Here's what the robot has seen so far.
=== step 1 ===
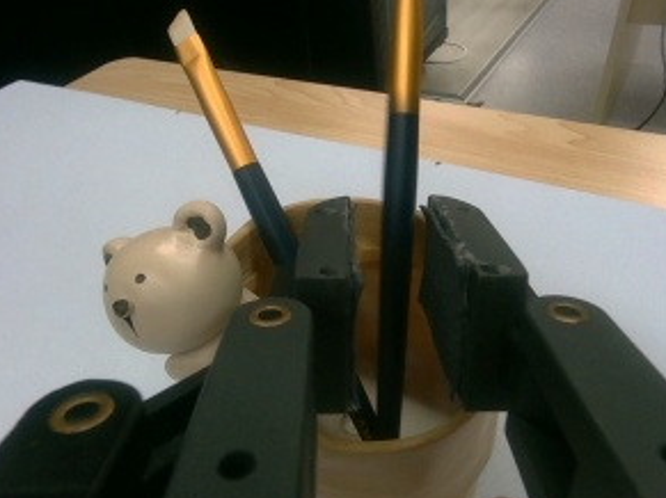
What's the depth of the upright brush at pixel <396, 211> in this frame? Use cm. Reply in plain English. The upright brush at pixel <396, 211> has a depth from the camera of 9.6 centimetres.
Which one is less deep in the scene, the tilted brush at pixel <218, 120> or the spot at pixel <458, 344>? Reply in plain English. From the camera's viewpoint, the closer of the tilted brush at pixel <218, 120> and the spot at pixel <458, 344> is the spot at pixel <458, 344>.
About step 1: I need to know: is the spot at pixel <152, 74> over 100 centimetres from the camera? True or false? false
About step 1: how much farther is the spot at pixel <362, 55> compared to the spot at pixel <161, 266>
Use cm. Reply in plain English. The distance from the camera to the spot at pixel <362, 55> minus the distance to the spot at pixel <161, 266> comes out to 133.1 centimetres.
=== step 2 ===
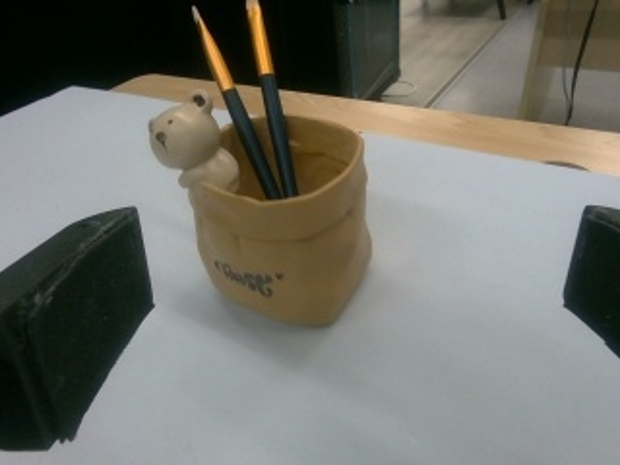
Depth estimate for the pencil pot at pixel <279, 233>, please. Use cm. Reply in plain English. The depth of the pencil pot at pixel <279, 233> is 16.2 centimetres.
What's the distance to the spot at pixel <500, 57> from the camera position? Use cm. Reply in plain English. Measured from the camera, the spot at pixel <500, 57> is 228.2 centimetres away.
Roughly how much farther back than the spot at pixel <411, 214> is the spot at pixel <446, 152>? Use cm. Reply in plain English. From the viewpoint, the spot at pixel <446, 152> is farther than the spot at pixel <411, 214> by approximately 4.9 centimetres.
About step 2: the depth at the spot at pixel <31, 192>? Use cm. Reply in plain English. Looking through the camera, the spot at pixel <31, 192> is about 33.9 centimetres away.
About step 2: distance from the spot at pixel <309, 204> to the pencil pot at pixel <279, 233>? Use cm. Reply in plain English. The segment joining the spot at pixel <309, 204> and the pencil pot at pixel <279, 233> has a length of 1.7 centimetres.
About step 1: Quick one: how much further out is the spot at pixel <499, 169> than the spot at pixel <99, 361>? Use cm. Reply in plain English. Subtracting the depth of the spot at pixel <99, 361> from that of the spot at pixel <499, 169> gives 9.0 centimetres.
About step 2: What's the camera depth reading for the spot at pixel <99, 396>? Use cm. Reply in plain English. From where the picture was taken, the spot at pixel <99, 396> is about 19.1 centimetres away.
